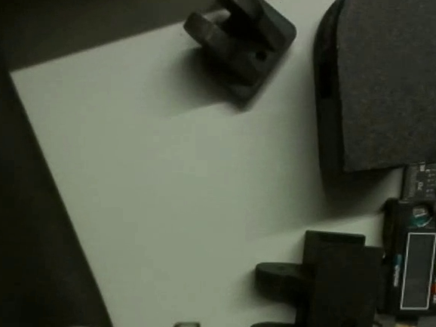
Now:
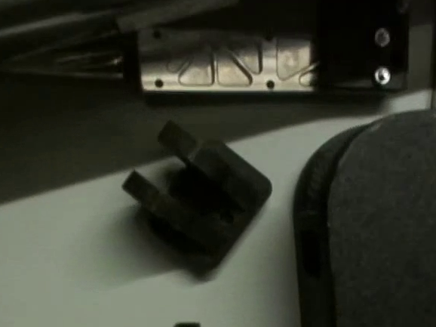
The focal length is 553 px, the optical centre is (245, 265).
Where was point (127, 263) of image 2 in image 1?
[187, 95]
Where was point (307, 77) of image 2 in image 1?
out of view
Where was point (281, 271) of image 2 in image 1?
[304, 104]
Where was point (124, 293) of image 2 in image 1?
[184, 120]
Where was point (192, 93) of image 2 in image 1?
out of view
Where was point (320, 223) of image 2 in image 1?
[332, 49]
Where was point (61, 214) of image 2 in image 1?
[136, 56]
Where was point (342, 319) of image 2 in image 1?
[346, 122]
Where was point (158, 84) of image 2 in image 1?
out of view
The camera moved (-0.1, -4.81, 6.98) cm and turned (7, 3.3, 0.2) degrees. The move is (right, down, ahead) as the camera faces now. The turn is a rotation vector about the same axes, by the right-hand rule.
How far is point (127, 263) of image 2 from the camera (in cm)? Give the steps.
In image 1: (187, 95)
Lens distortion: small
Corrected for the turn = (187, 95) rotated by (-7, -3.3, -0.2) degrees = (156, 166)
Disparity in y = 166 - 263 = -97 px
Pixels from centre = 166 - 265 = -99 px
Depth = (focal length * move down - pixels from centre * move ahead) / disparity = (553 * (-4.81) - (-99) * 6.98) / (-97) = (-2659.93 - (-691.02)) / (-97) = -1968.91 / (-97) = 20.3 cm
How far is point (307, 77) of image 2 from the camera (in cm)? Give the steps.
In image 1: out of view, so can't triangulate
Depth: about 19.5 cm
